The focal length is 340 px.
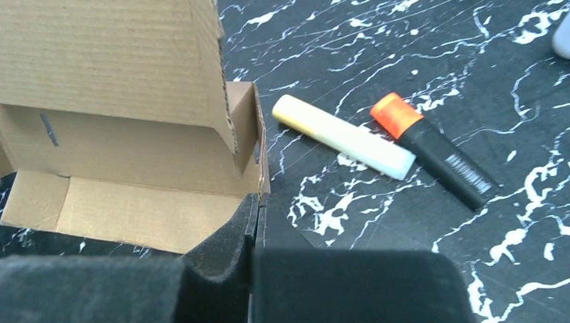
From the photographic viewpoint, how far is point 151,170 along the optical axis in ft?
0.829

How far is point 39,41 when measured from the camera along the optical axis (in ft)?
0.517

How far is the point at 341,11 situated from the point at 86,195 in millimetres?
297

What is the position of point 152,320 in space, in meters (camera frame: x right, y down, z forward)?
(-0.012, 0.014, 0.030)

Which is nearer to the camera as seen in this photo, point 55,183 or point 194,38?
point 194,38

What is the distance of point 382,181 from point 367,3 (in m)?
0.199

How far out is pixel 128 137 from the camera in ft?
0.753

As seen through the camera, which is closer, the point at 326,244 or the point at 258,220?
the point at 258,220

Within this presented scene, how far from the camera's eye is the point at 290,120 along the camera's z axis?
0.909 feet

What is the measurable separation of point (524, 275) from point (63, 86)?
0.945 feet

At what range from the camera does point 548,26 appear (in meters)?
0.296

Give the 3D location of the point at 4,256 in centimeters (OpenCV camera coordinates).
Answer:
(-23.8, 8.0, 28.0)

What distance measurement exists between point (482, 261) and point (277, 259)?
23.3 cm

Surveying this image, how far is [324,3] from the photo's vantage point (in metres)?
0.357

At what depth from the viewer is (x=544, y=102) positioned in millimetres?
265

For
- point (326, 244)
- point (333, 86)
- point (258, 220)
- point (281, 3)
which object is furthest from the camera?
point (281, 3)

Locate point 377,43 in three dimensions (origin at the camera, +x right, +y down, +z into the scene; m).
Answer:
(0.087, -0.111, 0.320)

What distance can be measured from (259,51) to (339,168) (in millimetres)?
154

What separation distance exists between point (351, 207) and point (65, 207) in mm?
234

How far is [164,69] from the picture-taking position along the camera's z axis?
151mm

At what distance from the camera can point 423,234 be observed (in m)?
0.234

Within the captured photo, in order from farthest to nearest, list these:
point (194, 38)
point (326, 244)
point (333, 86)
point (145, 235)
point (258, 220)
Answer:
point (333, 86)
point (145, 235)
point (326, 244)
point (194, 38)
point (258, 220)
